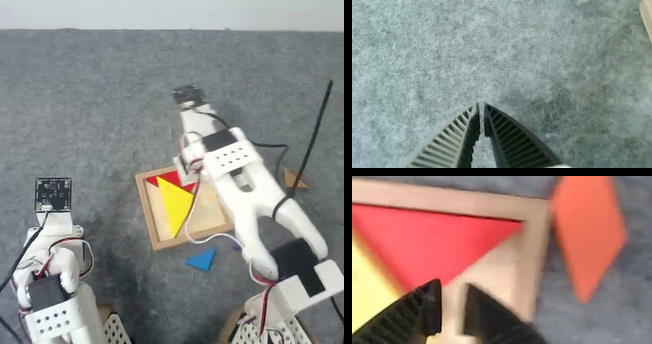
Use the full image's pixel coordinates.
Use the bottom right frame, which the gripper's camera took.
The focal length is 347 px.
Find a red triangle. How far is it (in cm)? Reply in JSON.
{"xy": [417, 237], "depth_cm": 15.2}
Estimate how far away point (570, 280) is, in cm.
16.6
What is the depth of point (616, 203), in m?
0.159
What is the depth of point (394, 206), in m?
0.151
